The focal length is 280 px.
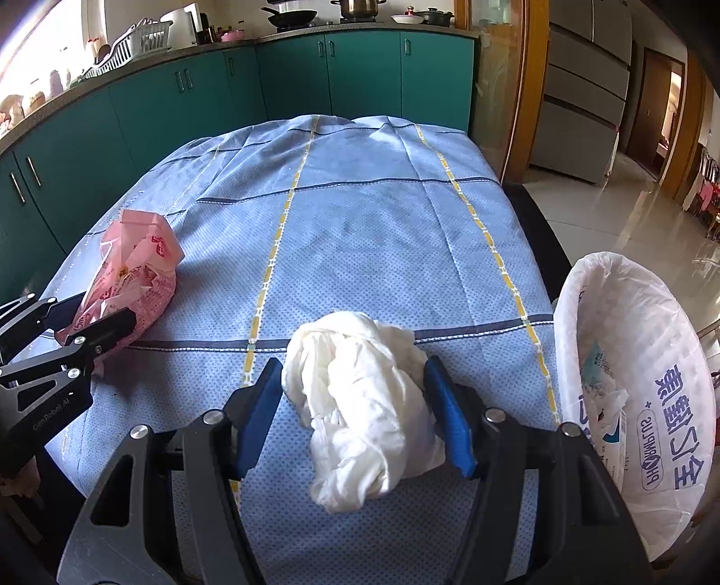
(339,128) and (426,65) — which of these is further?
(426,65)

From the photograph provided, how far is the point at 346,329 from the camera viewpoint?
0.338ft

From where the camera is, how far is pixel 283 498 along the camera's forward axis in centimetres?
9.0

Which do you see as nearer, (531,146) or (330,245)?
(330,245)

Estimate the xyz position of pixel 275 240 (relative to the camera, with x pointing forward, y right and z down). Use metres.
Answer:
(0.198, -0.060, -0.039)

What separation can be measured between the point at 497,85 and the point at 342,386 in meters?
1.47

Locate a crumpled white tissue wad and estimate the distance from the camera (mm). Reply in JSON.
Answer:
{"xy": [365, 405], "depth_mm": 81}

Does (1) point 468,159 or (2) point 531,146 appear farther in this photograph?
(2) point 531,146

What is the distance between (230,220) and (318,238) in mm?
93

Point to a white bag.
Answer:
(630, 360)

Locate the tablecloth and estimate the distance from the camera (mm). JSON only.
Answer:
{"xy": [360, 202], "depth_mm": 223}

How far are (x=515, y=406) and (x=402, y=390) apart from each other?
0.07 meters

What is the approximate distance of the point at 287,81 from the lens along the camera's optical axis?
127.3 cm

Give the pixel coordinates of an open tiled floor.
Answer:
(630,202)

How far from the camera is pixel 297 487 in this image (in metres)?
0.09

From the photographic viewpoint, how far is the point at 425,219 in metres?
0.21

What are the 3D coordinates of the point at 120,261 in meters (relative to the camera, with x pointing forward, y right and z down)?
(0.135, -0.159, -0.021)

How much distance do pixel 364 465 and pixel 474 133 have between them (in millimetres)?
1782

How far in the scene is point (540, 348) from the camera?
0.13 m

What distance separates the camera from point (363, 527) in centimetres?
8.2

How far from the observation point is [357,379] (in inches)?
3.42
